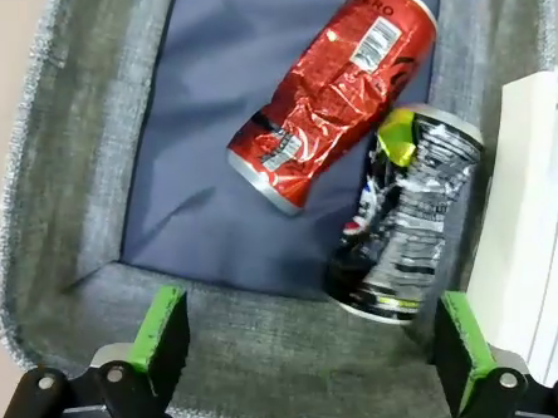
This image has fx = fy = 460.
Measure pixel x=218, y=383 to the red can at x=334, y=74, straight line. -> The red can at x=334, y=74 lies at a distance from pixel x=218, y=383 of about 0.16 meters.
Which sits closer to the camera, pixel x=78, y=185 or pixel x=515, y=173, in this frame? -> In the depth comparison of pixel x=78, y=185 and pixel x=515, y=173, the closer one is pixel x=515, y=173.
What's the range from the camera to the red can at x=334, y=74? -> From where the picture was taken, the red can at x=334, y=74 is about 0.21 meters away.
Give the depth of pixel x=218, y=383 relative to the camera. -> From the viewpoint of this photo, pixel x=218, y=383 is 0.20 meters away.
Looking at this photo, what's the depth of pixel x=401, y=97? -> The estimated depth of pixel x=401, y=97 from the camera is 0.25 meters.
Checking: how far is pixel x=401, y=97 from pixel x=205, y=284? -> The 3D distance between pixel x=401, y=97 and pixel x=205, y=284 comes to 0.16 meters.
